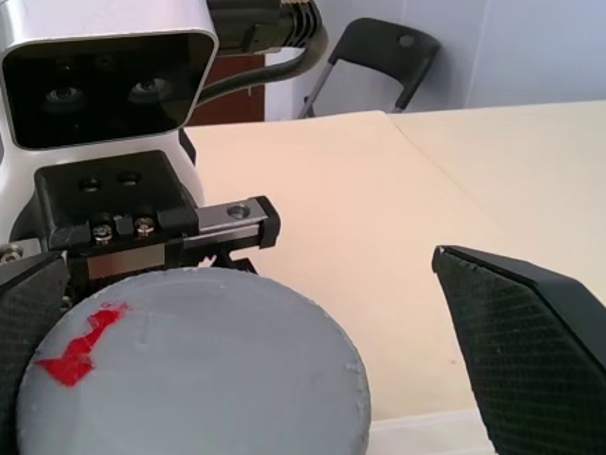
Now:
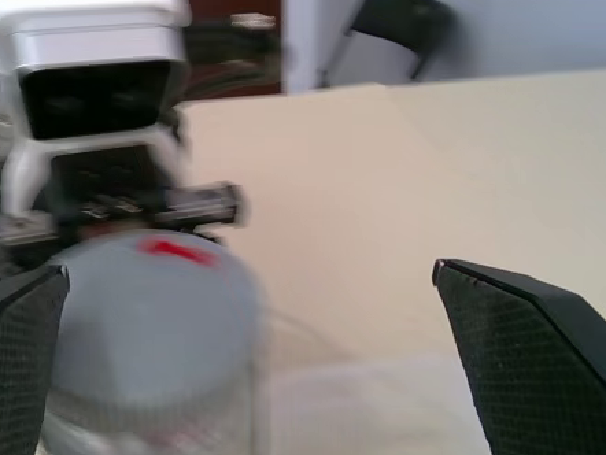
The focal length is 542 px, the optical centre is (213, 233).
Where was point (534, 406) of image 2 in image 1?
on the gripper
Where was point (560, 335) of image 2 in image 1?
on the gripper
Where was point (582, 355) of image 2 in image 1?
on the gripper
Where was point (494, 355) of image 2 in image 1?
on the gripper
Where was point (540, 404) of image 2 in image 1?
on the gripper
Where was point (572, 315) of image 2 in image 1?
on the gripper
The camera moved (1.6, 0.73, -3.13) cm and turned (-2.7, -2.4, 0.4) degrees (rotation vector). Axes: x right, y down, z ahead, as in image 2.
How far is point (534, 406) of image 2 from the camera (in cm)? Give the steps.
Same point in image 1: it moves with the camera, so can't triangulate
Depth by eye ~ 7.3 cm
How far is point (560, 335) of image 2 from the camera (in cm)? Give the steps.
Same point in image 1: it moves with the camera, so can't triangulate
Depth by eye ~ 6.8 cm
